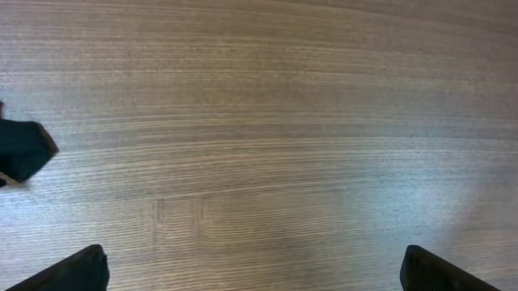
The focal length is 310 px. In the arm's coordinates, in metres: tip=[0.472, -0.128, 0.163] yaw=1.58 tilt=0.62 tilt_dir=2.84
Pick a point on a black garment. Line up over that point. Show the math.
Black garment: pixel (6, 146)
Going straight down, the gripper lands at: (212, 217)
Offset right in the picture ≈ -0.152 m
Offset up in the picture ≈ 0.052 m
Picture right, in the arm's axes = (cos(yaw), sin(yaw)) = (cos(1.58), sin(1.58)) = (-0.009, 1.000)
Picture up, in the arm's axes = (-sin(yaw), cos(yaw)) = (-1.000, -0.009)
Move = offset right × picture right + offset up × picture up = -0.152 × (-0.009, 1.000) + 0.052 × (-1.000, -0.009) = (-0.051, -0.152) m
Target = tip + move = (0.472, -0.128) + (-0.051, -0.152) = (0.421, -0.280) m
Distance to move = √((-0.051)² + (-0.152)²) = 0.160 m
Already lined up (within 0.02 m)? 0.160 ≥ 0.02, so no
